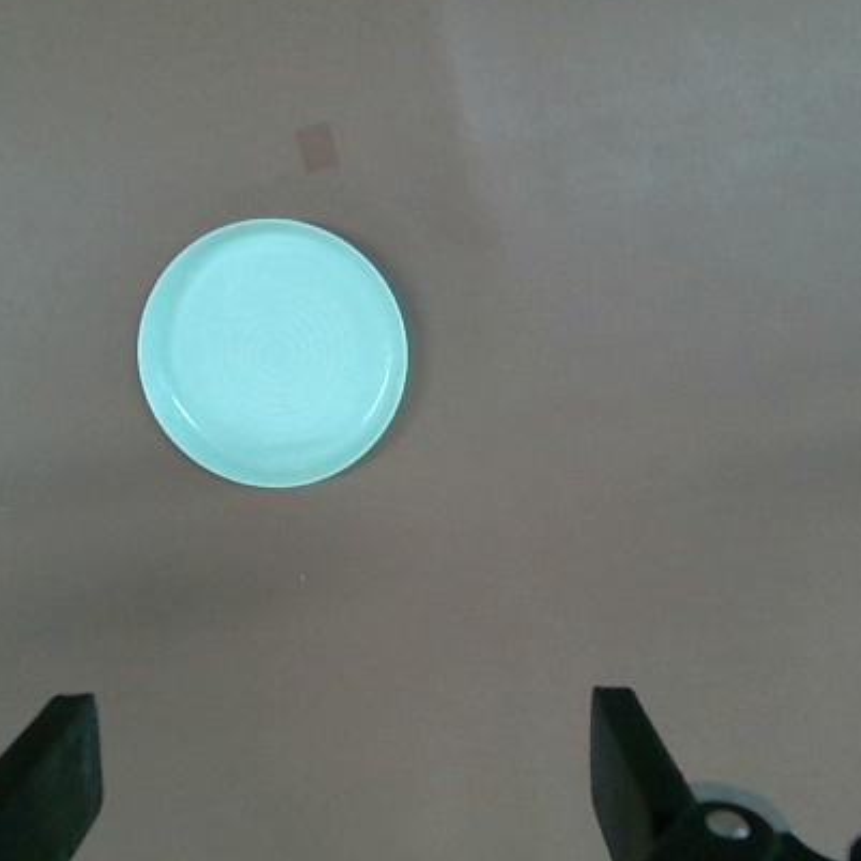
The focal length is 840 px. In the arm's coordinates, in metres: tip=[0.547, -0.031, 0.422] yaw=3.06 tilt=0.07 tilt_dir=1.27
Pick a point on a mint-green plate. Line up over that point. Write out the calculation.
Mint-green plate: at (273, 348)
Going straight down, the gripper lands at: (396, 389)
Gap right in the image ~ -0.085 m
Gap up in the image ~ 0.028 m
Image right, in the arm's axes = (cos(yaw), sin(yaw)) = (cos(3.06), sin(3.06)) = (-0.997, 0.082)
Image up, in the arm's axes = (-sin(yaw), cos(yaw)) = (-0.082, -0.997)
Move = gap right * image right + gap up * image up = -0.085 * (-0.997, 0.082) + 0.028 * (-0.082, -0.997) = (0.082, -0.035) m
Goal = tip + move = (0.547, -0.031) + (0.082, -0.035) = (0.629, -0.066) m
Distance to move = sqrt(0.082**2 + (-0.035)**2) = 0.089 m
Lined up already (within 0.02 m)? 0.089 >= 0.02, so no
